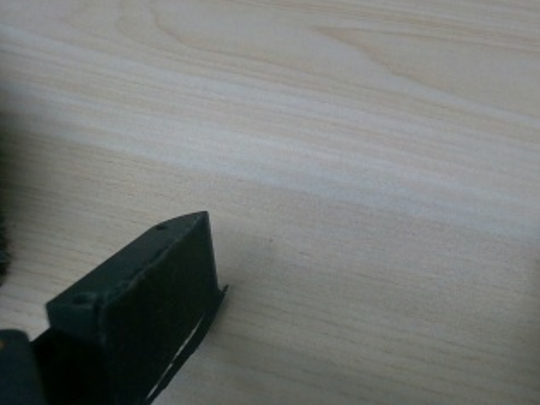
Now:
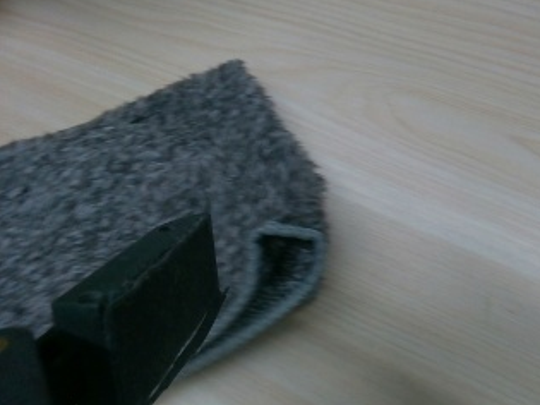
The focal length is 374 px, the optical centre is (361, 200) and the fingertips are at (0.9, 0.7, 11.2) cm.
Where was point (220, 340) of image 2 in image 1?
out of view
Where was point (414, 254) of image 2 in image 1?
[168, 199]
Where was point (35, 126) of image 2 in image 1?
out of view
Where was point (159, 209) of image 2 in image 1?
out of view
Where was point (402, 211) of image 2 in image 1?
[155, 144]
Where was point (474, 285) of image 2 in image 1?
[254, 226]
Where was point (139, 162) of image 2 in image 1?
out of view
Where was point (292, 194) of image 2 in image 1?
out of view
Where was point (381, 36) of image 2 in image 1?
out of view
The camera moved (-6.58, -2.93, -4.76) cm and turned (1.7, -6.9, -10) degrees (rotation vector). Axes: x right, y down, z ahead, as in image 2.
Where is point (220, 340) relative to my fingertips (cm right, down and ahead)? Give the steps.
Same point in image 1: out of view, so can't triangulate
Depth by eye ≈ 14.0 cm
Right of the camera = (x - centre x) × depth / focal length = (220 - 361) × 14.0 / 374 = -5.3 cm
Down from the camera = (y - centre y) × depth / focal length = (340 - 200) × 14.0 / 374 = 5.2 cm
From the fingertips = (right, down, depth) - fingertips = (-5.3, 5.2, 14.0) - (0.9, 0.7, 11.2) = (-6.2, 4.5, 2.8) cm
If I closed now, would that point be between the fingertips? no
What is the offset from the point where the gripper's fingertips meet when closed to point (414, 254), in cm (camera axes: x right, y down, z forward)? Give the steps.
Same point in image 1: (168, 199)
Lens distortion: small
Without the rotation = (168, 199) rotated by (-1.7, 6.9, 10) degrees = (224, 182)
Shift in x = 224 - 414 = -190 px
Pixels from centre = 224 - 361 = -137 px
Depth = (focal length × move right - pixels from centre × move ahead) / shift = (374 × (-6.58) - (-137) × (-4.76)) / (-190) = (-2460.92 - 652.12) / (-190) = -3113.04 / (-190) = 16.4 cm
Right of the camera = (x - centre x) × depth / focal length = (414 - 361) × 16.4 / 374 = 2.3 cm
Down from the camera = (y - centre y) × depth / focal length = (254 - 200) × 16.4 / 374 = 2.4 cm
From the fingertips = (right, down, depth) - fingertips = (2.3, 2.4, 16.4) - (0.9, 0.7, 11.2) = (1.4, 1.7, 5.2) cm
If I closed now, would that point be between the fingertips? no
